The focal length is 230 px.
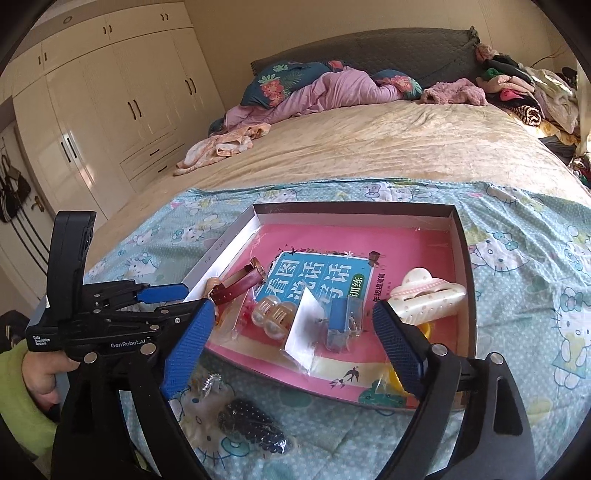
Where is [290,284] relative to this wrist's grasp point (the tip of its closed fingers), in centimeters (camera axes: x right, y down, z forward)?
(-0.5, 1.0, 12.2)

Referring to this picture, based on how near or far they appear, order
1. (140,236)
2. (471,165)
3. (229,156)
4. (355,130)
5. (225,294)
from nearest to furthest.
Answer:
1. (225,294)
2. (471,165)
3. (140,236)
4. (355,130)
5. (229,156)

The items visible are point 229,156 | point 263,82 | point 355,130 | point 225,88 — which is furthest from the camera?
point 225,88

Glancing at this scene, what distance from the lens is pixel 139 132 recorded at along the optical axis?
164.4 centimetres

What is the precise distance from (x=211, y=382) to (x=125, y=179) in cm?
222.2

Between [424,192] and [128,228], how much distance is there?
0.846 metres

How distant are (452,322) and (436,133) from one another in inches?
23.78

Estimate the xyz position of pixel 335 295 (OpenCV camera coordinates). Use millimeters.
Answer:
(42, 54, 221)

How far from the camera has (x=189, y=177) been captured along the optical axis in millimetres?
870

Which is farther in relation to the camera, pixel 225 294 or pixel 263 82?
pixel 263 82

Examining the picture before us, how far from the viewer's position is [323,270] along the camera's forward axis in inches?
9.95

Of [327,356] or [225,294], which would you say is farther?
[225,294]

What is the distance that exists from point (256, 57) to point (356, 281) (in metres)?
2.632

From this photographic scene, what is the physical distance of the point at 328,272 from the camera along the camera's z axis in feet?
0.808

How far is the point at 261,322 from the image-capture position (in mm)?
196

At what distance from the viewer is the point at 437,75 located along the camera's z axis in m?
1.081

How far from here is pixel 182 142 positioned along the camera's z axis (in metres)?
2.109

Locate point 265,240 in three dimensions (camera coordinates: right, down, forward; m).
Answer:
(-0.041, -0.003, 0.334)

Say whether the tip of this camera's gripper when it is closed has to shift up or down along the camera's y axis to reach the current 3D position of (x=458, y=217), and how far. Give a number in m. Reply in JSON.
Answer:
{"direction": "up", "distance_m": 0.064}

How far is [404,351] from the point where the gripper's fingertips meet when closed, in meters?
0.069

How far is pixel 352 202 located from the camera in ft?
0.935

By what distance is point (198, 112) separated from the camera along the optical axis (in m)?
2.188

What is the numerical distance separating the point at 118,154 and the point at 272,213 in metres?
2.124

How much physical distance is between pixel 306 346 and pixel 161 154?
2.439 meters

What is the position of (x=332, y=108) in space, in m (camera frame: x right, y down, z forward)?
(0.241, -0.823, 1.208)

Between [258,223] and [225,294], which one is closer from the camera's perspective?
[225,294]

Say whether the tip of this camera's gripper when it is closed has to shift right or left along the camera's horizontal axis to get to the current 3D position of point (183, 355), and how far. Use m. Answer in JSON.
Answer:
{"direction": "left", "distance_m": 0.045}
